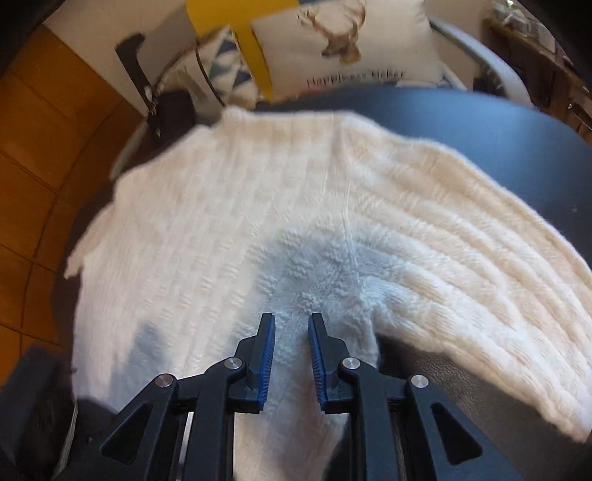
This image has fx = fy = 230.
Based on this photo, what's the distance between the spot at (429, 113) and the cream sweater located at (259, 207)?
(A) 37.0 cm
(B) 10.3 cm
(C) 19.6 cm
(D) 5.5 cm
(C)

What's the z-distance of the spot at (445, 342) from the camera?
(A) 8.6 cm
(B) 12.8 cm
(A)

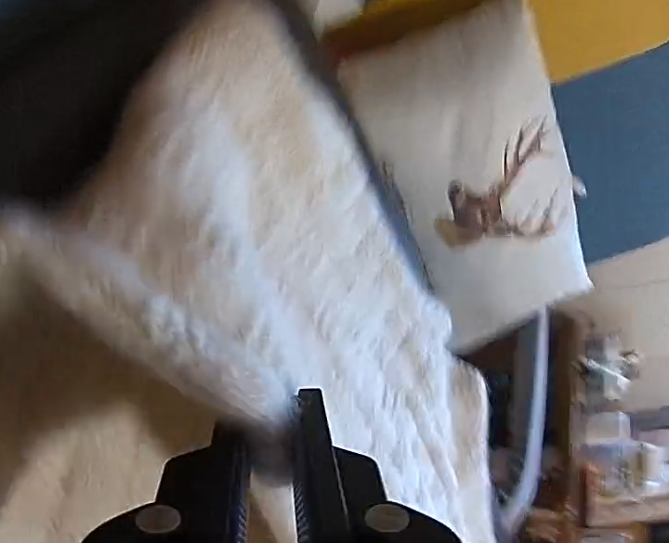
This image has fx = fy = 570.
Based on this photo, what's the distance between the cream knitted sweater located at (273, 218) and the spot at (118, 76)?
(A) 13.4 cm
(B) 6.5 cm
(C) 27.9 cm
(B)

What's the z-distance of the cream knitted sweater located at (273, 218) from the camera?
(A) 16.8 cm
(B) 27.2 cm
(A)

